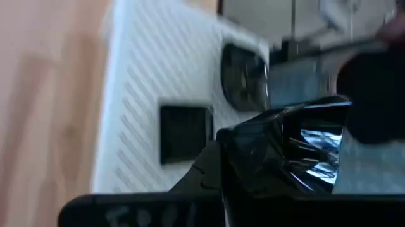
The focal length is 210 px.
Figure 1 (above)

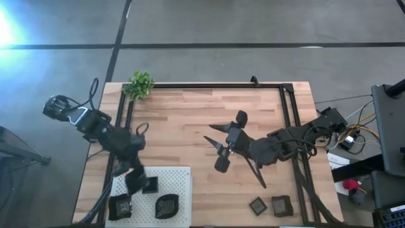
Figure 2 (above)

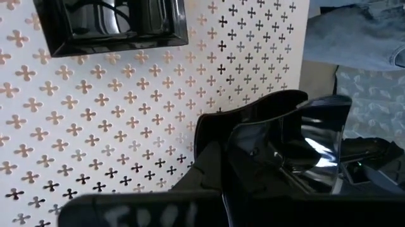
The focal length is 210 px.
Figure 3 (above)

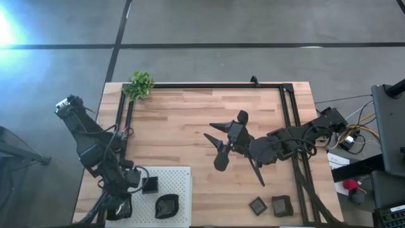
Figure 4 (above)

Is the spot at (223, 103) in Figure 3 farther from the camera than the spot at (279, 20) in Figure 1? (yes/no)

No.

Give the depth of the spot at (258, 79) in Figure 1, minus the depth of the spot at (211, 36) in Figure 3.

0.126 m.

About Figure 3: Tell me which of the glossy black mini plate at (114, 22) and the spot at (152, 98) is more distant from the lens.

The spot at (152, 98).

